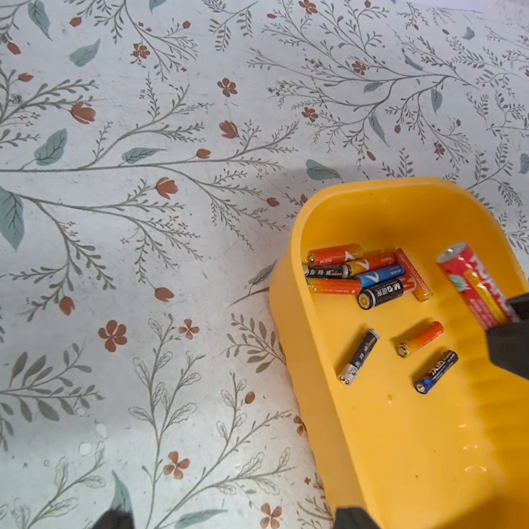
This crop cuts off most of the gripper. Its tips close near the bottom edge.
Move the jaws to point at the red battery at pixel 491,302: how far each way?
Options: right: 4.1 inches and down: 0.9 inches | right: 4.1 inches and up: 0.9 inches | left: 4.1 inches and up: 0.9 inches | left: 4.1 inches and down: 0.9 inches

right: 4.1 inches and up: 0.9 inches

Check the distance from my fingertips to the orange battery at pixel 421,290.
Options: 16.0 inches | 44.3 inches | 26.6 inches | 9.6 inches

9.6 inches

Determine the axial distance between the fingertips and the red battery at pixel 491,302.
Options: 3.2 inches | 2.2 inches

3.2 inches

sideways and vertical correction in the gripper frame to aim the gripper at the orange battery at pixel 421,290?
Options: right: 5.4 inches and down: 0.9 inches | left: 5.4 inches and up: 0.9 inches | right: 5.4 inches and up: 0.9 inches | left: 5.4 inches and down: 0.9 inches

right: 5.4 inches and down: 0.9 inches

